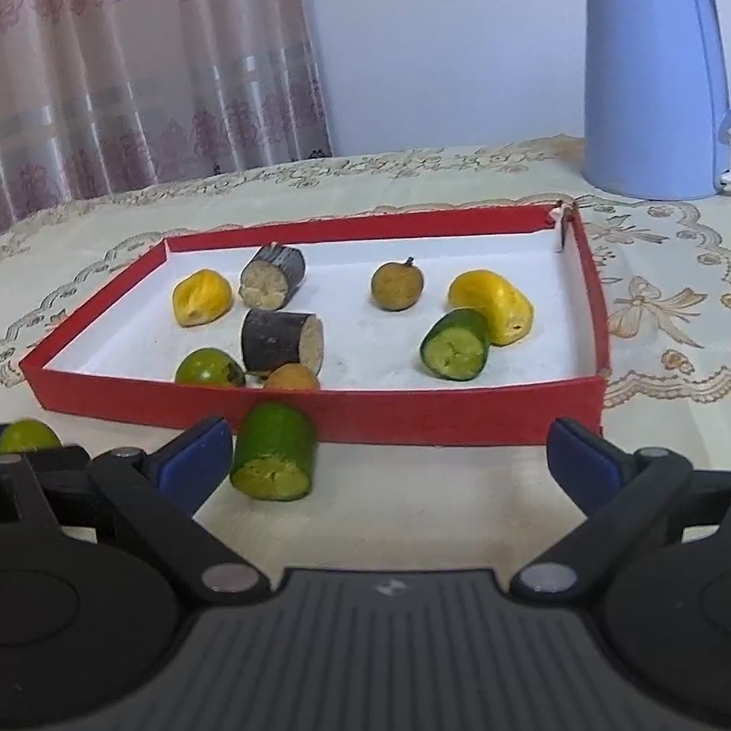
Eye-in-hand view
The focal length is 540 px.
[request] Exceeds 20 millimeters in width: the small brownish round fruit at pixel (x=396, y=286)? Answer yes or no.
[reply] yes
[request] Estimate how far from the lens the green round fruit at pixel (x=28, y=434) is. In mm, please. A rough figure will do. Leave out the unit.
[reply] 194
[request] Which of the two, the small brownish round fruit at pixel (x=396, y=286) or the matte blue kettle at pixel (x=658, y=116), is further from the camera?
[reply] matte blue kettle
